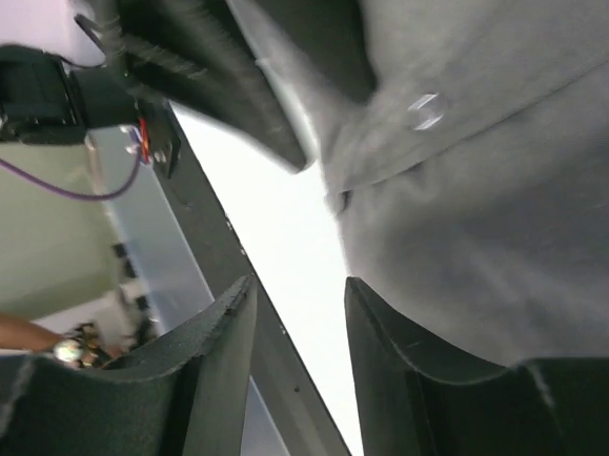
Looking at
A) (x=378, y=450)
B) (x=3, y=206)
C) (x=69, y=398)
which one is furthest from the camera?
(x=3, y=206)

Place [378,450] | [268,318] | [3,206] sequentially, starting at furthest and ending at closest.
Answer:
[3,206]
[268,318]
[378,450]

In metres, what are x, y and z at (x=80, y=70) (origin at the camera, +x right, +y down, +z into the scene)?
(-0.231, -0.163, 0.424)

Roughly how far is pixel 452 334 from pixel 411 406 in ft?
0.437

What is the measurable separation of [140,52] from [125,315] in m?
0.987

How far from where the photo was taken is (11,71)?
0.369m

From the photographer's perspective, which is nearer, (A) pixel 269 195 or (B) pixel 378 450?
(B) pixel 378 450

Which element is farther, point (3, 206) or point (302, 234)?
point (3, 206)

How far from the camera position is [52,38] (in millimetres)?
668

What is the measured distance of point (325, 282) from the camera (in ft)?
0.937

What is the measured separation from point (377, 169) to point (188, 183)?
0.296 meters

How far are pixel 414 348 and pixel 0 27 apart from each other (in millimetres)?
786

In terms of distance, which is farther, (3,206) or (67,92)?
(3,206)

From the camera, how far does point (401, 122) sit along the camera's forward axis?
0.563ft

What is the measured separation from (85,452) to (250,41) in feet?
0.453

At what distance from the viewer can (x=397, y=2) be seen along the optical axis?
151 millimetres

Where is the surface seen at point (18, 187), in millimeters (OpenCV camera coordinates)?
(-941, -134, 1346)

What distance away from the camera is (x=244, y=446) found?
22.36 inches

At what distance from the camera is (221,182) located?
1.231 feet

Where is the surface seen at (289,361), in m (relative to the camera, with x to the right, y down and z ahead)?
(-0.013, 0.119, 0.368)

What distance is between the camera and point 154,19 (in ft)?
0.493

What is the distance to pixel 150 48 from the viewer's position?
159mm

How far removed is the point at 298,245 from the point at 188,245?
9.41 inches
